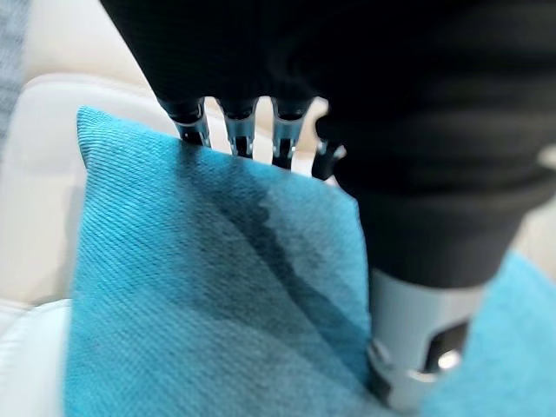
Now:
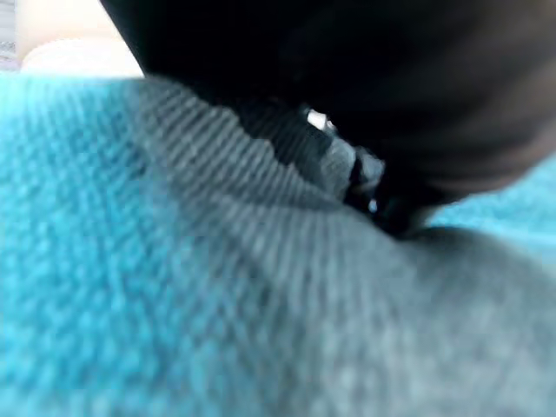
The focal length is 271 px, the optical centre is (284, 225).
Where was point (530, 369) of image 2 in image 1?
out of view
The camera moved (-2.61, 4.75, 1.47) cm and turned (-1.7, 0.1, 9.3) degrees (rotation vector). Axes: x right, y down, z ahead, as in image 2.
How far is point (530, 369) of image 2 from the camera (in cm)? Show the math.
Match in image 1: out of view, so can't triangulate
Estimated depth ≈ 6.4 cm
